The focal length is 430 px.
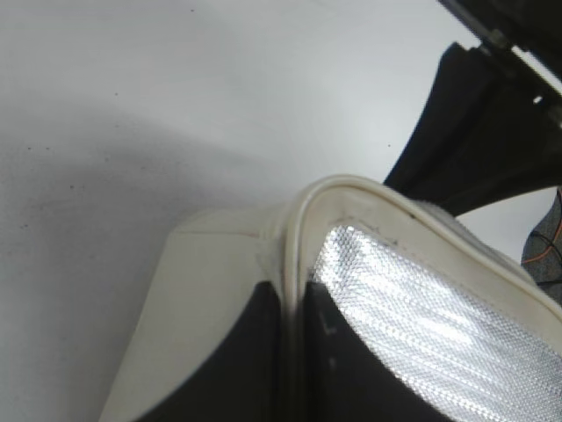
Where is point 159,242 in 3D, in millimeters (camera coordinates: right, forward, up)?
(-72, 254, -27)

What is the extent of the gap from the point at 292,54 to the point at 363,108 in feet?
0.21

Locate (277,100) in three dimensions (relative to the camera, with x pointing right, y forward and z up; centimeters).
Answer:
(-0.3, 29.4, 6.5)

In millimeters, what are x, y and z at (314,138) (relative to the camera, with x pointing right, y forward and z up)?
(23, 299, 40)

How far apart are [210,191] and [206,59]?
0.287 ft

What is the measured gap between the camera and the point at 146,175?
25.9 centimetres

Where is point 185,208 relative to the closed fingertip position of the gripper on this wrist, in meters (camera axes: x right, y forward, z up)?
(-0.060, 0.142, 0.024)

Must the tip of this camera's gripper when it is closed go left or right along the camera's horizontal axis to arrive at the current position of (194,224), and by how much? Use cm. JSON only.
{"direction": "left", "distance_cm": 5.3}

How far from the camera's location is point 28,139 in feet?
0.80

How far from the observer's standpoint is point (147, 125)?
0.866 feet

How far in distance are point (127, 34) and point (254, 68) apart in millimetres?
81

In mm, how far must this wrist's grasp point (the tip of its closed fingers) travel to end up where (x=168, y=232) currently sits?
153

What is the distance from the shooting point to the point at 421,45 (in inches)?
13.46

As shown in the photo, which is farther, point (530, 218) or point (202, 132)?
point (530, 218)

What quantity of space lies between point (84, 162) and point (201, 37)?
110mm

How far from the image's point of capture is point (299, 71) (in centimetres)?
30.4

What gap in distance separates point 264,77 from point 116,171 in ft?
0.38

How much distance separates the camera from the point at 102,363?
235 millimetres

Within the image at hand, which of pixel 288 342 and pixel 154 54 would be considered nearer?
pixel 288 342

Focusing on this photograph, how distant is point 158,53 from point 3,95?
9.0 cm

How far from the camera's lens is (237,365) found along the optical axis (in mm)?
78

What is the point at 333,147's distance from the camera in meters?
0.30

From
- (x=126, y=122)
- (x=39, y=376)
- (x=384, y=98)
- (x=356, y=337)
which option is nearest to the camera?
(x=356, y=337)

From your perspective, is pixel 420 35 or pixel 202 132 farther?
pixel 420 35

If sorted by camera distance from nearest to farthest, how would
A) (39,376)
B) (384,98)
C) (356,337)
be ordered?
(356,337) → (39,376) → (384,98)

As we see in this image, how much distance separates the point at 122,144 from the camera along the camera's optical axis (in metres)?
0.26

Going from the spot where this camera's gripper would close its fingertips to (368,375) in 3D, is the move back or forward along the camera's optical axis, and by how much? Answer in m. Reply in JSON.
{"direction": "back", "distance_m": 0.046}
